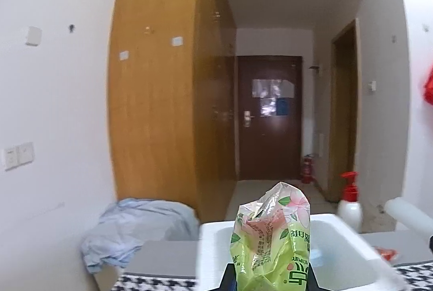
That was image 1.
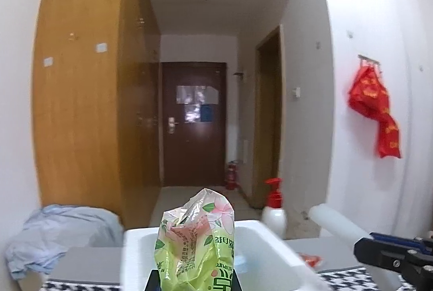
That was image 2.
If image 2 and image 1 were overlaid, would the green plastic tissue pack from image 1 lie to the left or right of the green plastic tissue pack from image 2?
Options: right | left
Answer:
right
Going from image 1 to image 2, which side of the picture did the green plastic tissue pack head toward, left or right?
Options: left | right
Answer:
left
